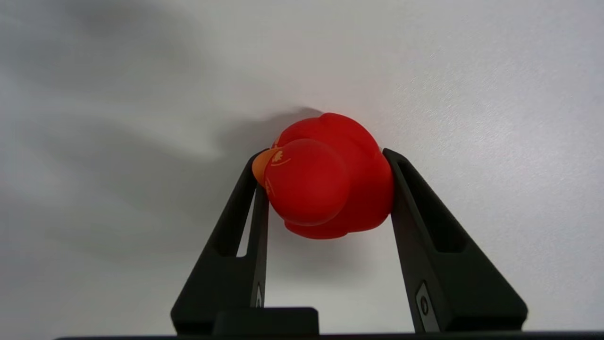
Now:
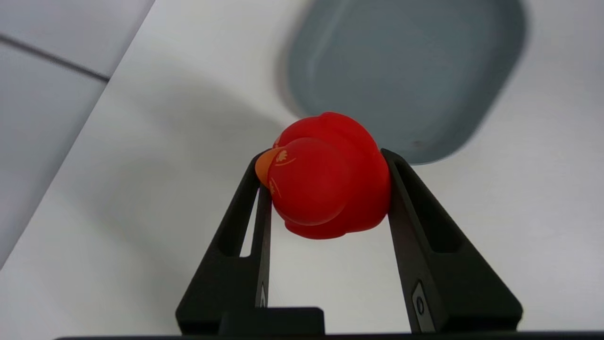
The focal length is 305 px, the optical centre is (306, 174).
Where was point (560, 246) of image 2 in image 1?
[419, 85]
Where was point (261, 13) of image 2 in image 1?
out of view
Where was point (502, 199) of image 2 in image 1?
[325, 25]
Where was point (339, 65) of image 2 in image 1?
out of view
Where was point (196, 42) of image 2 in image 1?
out of view
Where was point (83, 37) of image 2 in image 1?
out of view
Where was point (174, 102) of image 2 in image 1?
out of view
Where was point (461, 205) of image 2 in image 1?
[264, 49]
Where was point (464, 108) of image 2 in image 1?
out of view
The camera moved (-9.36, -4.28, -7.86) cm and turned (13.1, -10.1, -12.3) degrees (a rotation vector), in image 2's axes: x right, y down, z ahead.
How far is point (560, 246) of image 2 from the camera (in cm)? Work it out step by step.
Match in image 1: (419, 85)
Lens distortion: small
Corrected for the turn = (419, 85) rotated by (-13.1, 10.1, 12.3) degrees = (490, 185)
Disparity in x = 490 - 560 = -70 px
Pixels from centre = 490 - 306 = 184 px
Depth = (focal length * move right - pixels from centre * move ahead) / disparity = (305 * (-9.36) - 184 * (-7.86)) / (-70) = (-2854.8 - (-1446.24)) / (-70) = -1408.56 / (-70) = 20.1 cm
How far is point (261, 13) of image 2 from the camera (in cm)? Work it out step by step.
Match in image 1: out of view, so can't triangulate
Estimated depth: about 24.7 cm
